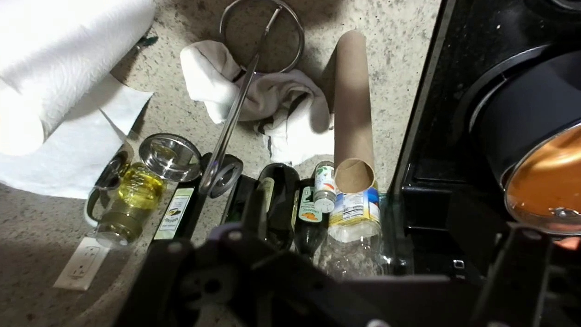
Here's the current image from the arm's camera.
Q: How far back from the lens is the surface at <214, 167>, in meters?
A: 0.307 meters.
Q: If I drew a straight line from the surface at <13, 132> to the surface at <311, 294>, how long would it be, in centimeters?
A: 37.9 centimeters
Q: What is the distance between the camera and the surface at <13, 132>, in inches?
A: About 13.1 inches from the camera.
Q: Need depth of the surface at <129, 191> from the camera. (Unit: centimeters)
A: Roughly 72.7 centimeters.
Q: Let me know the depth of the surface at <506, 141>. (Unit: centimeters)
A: Estimated at 44.0 centimeters.
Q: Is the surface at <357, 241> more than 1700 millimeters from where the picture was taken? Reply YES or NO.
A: NO
